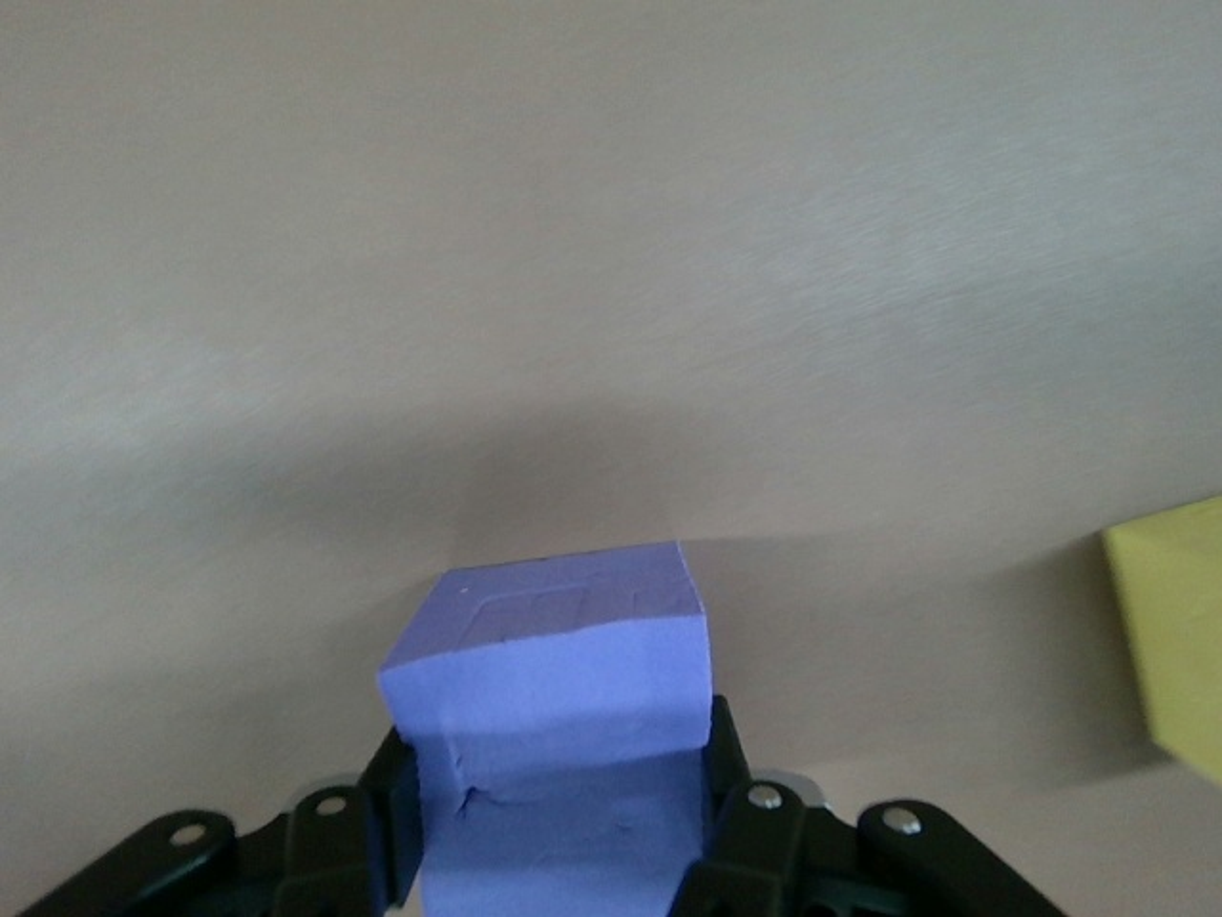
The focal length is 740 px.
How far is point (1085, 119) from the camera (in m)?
0.174
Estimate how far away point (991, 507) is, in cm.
18.4
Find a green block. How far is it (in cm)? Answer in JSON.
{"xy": [1165, 554], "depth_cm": 16.3}
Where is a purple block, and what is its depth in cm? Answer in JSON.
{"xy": [548, 682], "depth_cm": 12.9}
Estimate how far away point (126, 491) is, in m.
0.187
